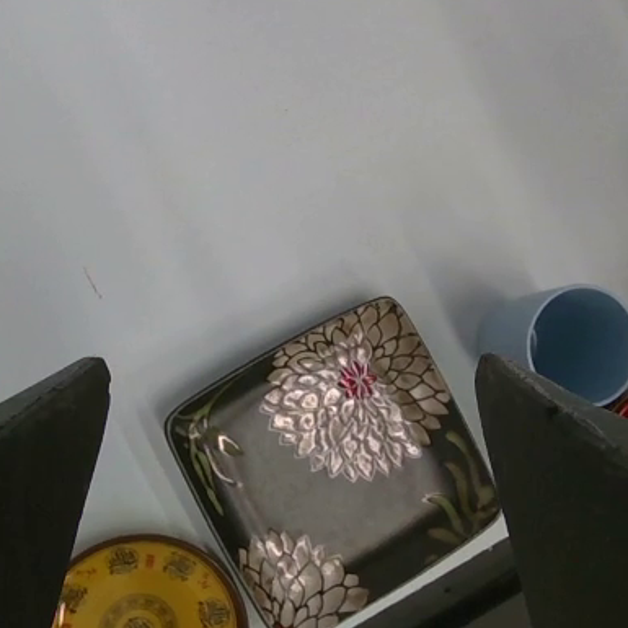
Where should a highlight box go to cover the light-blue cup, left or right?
Right.
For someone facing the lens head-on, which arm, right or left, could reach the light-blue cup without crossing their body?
Left.
